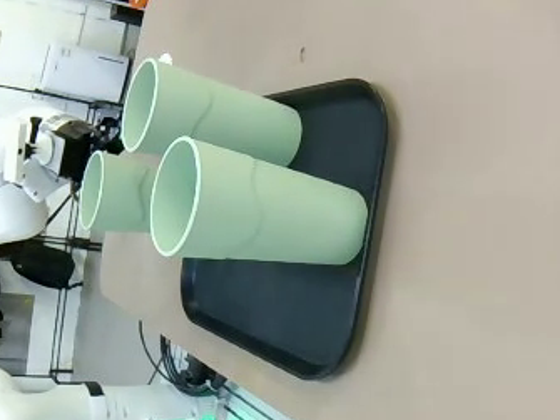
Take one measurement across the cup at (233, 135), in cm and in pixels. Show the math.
Real size ≈ 17.2 cm
Edge pixels: (125, 99), (293, 155)
Size in pixels = √((293 − 125)² + (155 − 99)²) = 177 px
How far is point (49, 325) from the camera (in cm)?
419.1
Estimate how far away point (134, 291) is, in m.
0.946
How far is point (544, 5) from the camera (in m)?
0.342
